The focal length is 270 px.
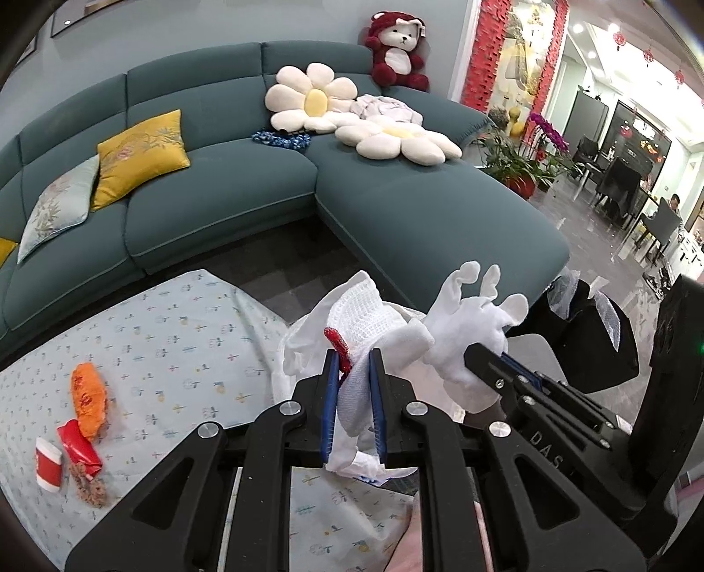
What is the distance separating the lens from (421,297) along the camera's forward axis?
24.34 inches

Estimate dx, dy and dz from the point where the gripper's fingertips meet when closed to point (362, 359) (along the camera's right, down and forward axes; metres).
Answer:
(0.004, -0.001, -0.010)

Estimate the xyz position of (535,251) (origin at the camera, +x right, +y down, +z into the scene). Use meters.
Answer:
(0.562, -0.105, 0.696)

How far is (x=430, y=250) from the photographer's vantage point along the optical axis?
0.625m

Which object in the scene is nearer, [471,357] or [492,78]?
[471,357]

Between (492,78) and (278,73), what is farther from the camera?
(492,78)

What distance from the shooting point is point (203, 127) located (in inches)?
36.87

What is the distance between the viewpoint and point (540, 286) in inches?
26.75

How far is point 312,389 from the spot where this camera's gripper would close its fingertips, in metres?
0.043

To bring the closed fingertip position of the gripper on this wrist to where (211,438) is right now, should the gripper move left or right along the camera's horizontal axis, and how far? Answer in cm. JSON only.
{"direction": "left", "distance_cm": 4.0}

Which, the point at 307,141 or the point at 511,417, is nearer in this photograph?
the point at 511,417

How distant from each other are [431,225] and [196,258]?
3.129 feet

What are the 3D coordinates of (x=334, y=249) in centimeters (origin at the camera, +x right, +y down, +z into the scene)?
(-8.3, -16.0, 118.3)

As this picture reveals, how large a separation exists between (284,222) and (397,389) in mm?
957

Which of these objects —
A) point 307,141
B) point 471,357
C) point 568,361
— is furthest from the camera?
point 307,141

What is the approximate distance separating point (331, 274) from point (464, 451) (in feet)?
3.404

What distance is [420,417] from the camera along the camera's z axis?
7.2 centimetres

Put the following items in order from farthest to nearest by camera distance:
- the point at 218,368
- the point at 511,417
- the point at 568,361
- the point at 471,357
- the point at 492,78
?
1. the point at 492,78
2. the point at 568,361
3. the point at 218,368
4. the point at 471,357
5. the point at 511,417

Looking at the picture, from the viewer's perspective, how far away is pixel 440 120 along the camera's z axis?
119.0 cm

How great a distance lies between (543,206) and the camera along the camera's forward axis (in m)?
2.206

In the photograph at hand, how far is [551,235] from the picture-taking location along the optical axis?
0.789 metres

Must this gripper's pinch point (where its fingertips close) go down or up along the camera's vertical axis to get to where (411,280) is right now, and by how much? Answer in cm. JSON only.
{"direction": "up", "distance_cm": 4.7}

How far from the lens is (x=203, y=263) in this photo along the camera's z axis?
3.367ft

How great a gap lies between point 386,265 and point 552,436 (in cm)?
62.6

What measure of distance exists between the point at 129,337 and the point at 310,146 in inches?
37.41

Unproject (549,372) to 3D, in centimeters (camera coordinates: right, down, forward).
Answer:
(53.8, 23.7, 57.3)

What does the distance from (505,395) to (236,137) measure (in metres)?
1.335
